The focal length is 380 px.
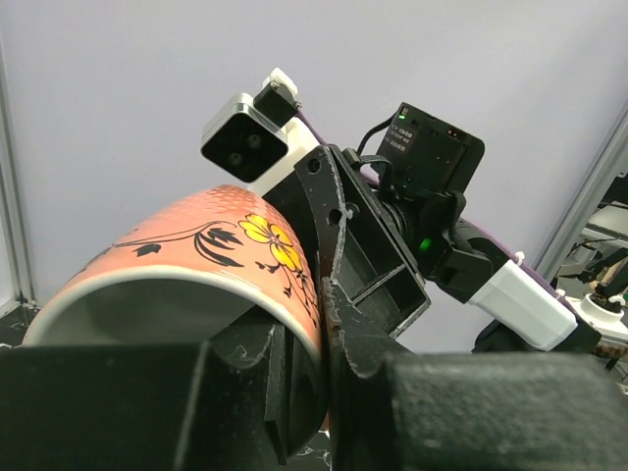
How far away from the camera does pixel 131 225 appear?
76.4cm

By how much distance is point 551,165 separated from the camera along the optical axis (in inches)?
25.18

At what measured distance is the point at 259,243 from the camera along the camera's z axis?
11.5 centimetres

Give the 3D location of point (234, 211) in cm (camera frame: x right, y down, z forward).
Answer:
(-2.8, -1.0, 13.1)

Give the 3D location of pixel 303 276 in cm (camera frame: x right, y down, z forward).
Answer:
(-0.4, 1.2, 12.4)

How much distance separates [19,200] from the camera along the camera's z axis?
0.76m

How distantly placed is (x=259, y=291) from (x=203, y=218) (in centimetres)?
3.7

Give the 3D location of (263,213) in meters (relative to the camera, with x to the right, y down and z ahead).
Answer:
(-0.020, -0.010, 0.147)

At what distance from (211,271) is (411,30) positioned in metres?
0.60

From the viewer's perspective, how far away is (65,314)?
0.324ft

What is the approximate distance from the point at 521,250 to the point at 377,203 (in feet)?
2.00

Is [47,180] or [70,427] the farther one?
[47,180]

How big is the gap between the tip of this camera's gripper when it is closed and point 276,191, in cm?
9.5

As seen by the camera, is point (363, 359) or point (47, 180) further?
point (47, 180)

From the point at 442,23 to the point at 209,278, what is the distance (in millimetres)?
613

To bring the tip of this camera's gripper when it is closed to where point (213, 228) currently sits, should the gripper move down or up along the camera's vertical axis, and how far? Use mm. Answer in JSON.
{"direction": "up", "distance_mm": 22}

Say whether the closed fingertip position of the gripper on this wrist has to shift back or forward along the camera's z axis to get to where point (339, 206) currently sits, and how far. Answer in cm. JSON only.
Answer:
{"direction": "forward", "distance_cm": 3.7}

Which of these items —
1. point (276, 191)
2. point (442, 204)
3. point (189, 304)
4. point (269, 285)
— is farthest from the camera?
point (442, 204)

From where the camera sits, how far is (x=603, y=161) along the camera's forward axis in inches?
24.13

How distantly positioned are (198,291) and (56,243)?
83.2cm

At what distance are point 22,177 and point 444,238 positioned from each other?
0.81 meters

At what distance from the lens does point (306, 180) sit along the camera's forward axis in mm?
204

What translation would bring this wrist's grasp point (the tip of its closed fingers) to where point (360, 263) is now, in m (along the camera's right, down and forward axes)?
(0.025, -0.007, 0.048)

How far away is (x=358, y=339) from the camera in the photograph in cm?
8.6

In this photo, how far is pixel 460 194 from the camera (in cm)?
29.0

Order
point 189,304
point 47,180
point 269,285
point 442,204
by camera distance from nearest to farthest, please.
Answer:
point 269,285 < point 189,304 < point 442,204 < point 47,180

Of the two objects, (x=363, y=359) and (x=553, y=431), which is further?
(x=363, y=359)
